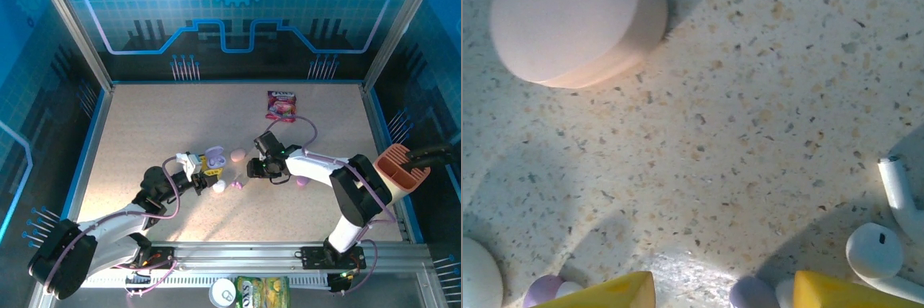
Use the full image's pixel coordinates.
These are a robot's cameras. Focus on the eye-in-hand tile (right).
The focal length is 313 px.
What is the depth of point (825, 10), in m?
0.10
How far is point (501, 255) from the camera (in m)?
0.15
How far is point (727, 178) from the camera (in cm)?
11.2
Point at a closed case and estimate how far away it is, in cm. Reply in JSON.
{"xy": [574, 25], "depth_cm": 9.4}
